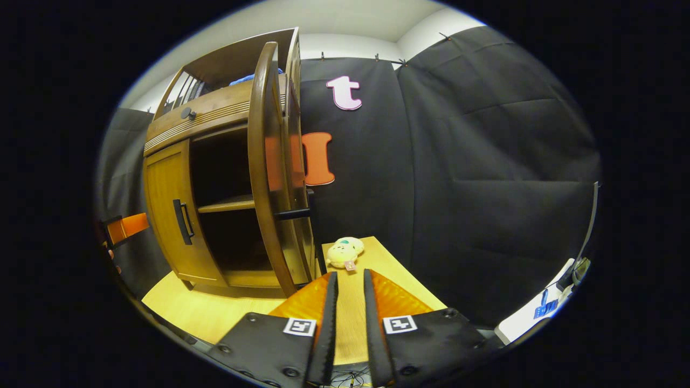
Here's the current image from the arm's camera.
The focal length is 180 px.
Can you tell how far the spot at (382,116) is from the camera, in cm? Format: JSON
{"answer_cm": 93.7}

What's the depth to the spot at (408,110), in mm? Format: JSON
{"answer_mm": 931}

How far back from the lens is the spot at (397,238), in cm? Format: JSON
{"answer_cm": 105.3}

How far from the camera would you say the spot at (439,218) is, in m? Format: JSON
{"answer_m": 0.846}

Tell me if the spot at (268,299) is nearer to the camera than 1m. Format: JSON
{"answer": true}

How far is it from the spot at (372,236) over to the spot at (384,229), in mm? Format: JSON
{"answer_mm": 91}

